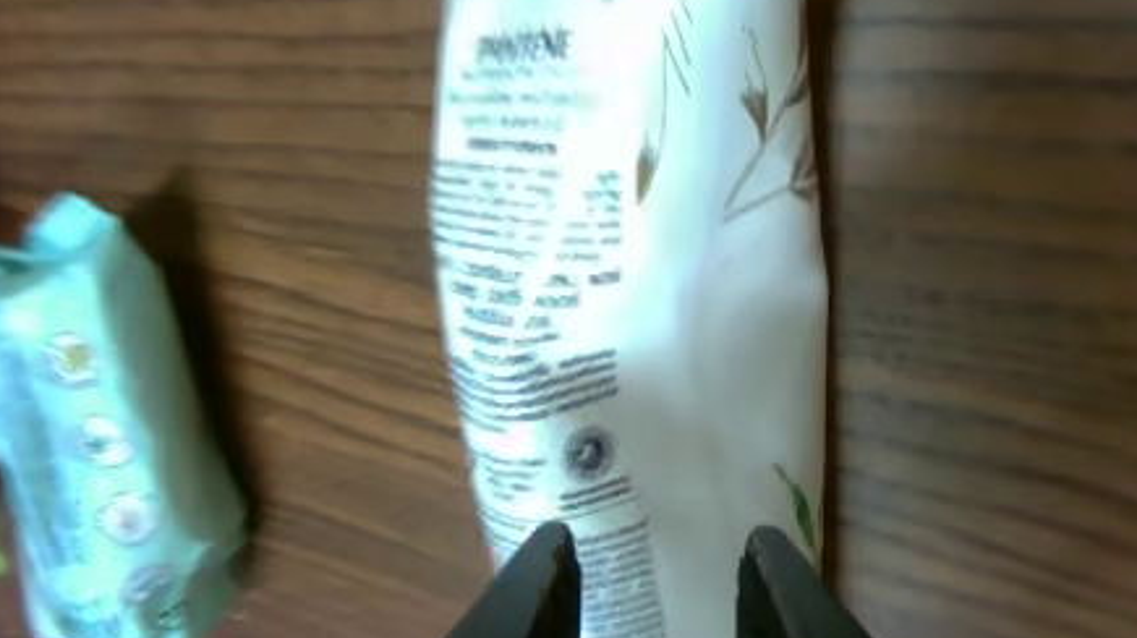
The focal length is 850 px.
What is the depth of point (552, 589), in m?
0.081
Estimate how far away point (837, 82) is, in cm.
13.9
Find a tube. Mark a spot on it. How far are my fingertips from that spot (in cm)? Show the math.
Where the fingertips would meet: at (651, 572), depth ≈ 9.5 cm
Tube: at (623, 189), depth ≈ 11.6 cm
Ahead = object depth − fingertip depth = 11.6 − 9.5 = 2.1 cm
Right of the fingertips ≈ -0.4 cm
Down from the fingertips ≈ -4.5 cm
Distance = √(ahead² + right² + down²) = √(2.1² + (-0.4)² + (-4.5)²) = 5.0 cm
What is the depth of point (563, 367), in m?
0.123
